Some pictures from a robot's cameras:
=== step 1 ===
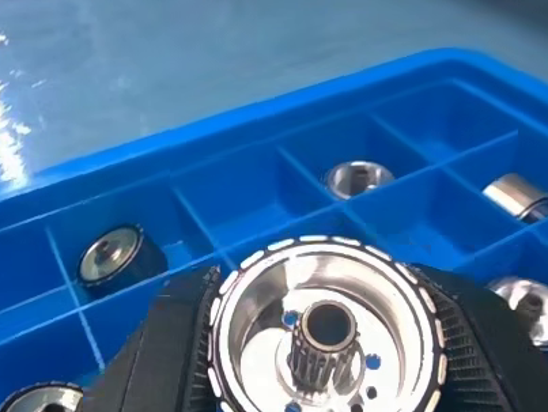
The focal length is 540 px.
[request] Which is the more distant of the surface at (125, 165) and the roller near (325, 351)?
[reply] surface at (125, 165)
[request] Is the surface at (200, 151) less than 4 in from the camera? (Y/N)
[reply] N
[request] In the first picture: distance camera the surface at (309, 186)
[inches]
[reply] 9.5
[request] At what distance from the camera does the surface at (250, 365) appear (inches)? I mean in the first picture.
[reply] 3.1
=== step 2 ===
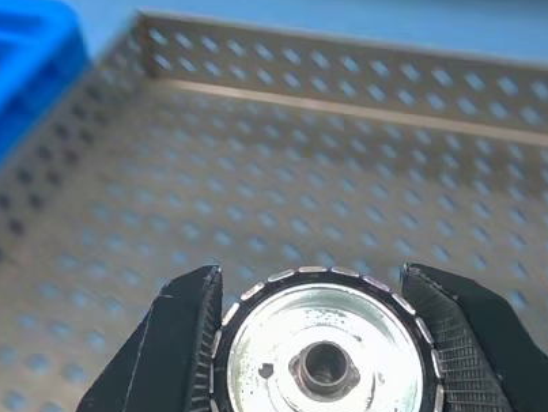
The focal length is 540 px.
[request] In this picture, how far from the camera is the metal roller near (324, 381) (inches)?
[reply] 3.2
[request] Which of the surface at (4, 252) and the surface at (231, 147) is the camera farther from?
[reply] surface at (231, 147)
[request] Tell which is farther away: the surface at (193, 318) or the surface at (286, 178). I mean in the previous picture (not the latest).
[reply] surface at (286, 178)
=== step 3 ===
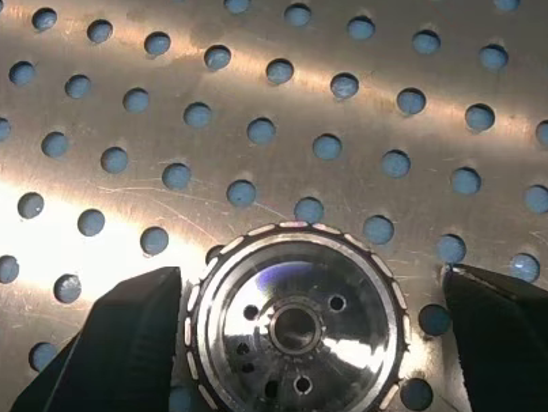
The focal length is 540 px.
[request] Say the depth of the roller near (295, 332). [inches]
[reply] 4.0
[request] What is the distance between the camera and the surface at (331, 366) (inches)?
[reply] 4.0
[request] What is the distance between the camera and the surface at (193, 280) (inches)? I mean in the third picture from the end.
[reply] 3.5
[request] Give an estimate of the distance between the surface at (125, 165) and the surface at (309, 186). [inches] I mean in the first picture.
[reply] 3.1
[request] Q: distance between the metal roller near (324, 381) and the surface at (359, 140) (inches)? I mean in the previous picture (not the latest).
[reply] 8.5
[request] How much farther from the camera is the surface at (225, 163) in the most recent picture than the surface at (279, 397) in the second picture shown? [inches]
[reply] 1.9
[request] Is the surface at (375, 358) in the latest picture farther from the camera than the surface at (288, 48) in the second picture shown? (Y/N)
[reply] N
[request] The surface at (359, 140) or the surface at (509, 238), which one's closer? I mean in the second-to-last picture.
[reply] surface at (509, 238)
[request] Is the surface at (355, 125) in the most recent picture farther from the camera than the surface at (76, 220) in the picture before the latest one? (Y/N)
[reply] N
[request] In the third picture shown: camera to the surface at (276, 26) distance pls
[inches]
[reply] 5.4
